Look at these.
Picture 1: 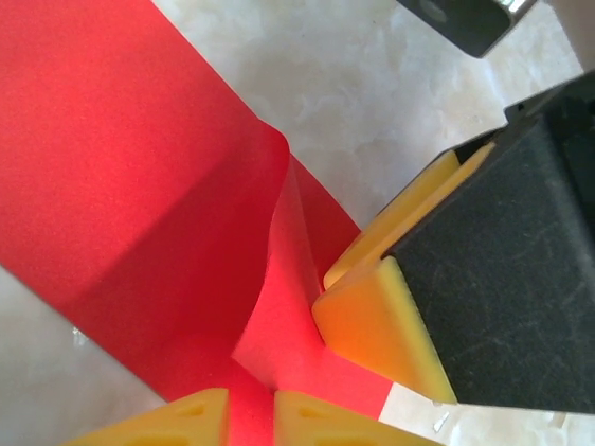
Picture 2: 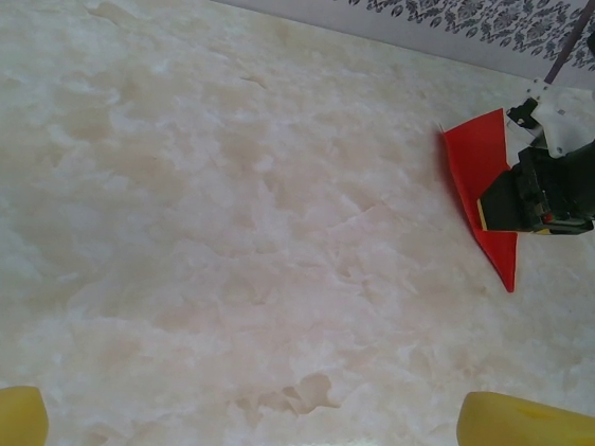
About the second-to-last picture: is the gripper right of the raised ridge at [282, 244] no
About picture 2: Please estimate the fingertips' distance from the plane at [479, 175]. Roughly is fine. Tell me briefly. The plane at [479, 175] sits 0.42m from the gripper's fingertips.
